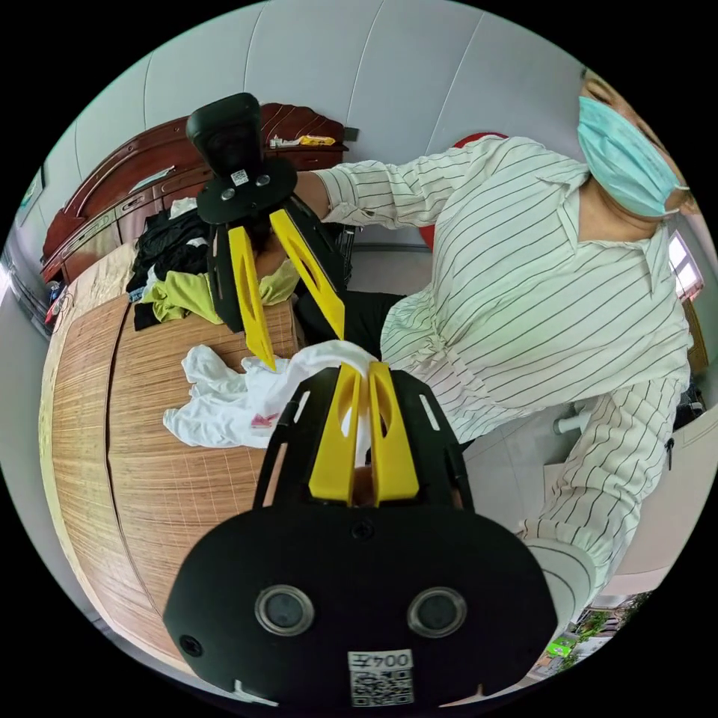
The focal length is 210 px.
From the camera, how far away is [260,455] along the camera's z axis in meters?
0.470

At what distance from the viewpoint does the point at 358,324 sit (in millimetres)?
625

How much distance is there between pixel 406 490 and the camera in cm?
6.1

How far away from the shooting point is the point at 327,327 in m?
0.668

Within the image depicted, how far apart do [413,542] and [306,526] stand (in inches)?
1.12

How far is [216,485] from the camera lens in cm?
41.4

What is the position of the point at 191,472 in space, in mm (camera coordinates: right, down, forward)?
(-453, 285, 409)

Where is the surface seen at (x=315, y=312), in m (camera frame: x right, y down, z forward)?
(-0.145, -0.172, 0.663)

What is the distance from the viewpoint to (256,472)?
451 millimetres

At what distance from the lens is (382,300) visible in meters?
0.619

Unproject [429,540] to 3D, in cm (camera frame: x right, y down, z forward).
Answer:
(1.8, 4.6, 4.2)

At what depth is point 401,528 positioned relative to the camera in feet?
0.150

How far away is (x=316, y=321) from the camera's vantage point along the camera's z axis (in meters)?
0.670
